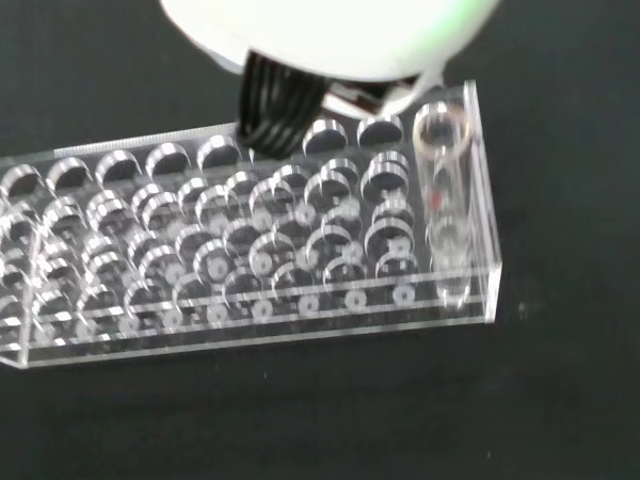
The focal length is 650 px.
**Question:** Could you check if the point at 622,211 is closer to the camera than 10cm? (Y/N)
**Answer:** N

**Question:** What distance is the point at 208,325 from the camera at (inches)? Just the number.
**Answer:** 13.0

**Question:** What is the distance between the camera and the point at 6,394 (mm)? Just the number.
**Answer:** 348

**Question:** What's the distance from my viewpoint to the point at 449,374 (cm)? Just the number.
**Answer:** 30.7

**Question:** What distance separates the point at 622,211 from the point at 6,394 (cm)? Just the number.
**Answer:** 32.7

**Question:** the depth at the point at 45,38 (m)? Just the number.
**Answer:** 0.436

